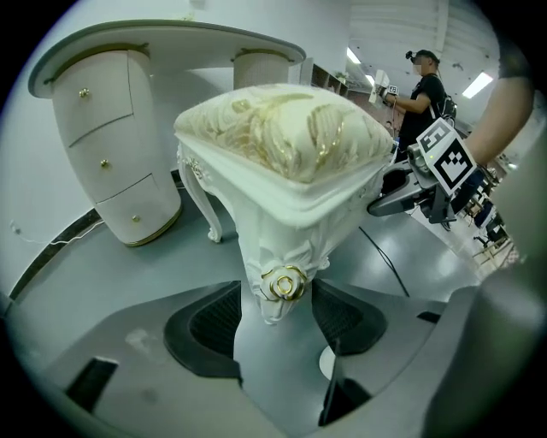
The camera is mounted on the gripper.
Prompt: Which lies at the greater depth: the point at 183,200 or the point at 158,220?
Response: The point at 183,200 is farther.

Prompt: Which lies at the greater depth: the point at 189,268 or the point at 187,220?
Response: The point at 187,220 is farther.

Prompt: Looking at this photo, what's the depth of the point at 192,239?
Response: The camera is 41.8 cm from the point at 192,239.

Prompt: Estimate the camera's range to the point at 162,182.
Response: It's about 39.4 cm away.

Prompt: Does the gap between the lens and the point at 179,253 exceed 70 cm? Write 1 for yes and 0 for no.
Response: 0

Prompt: How far off is the point at 183,200 from the point at 189,268?
Response: About 37.1 cm apart.

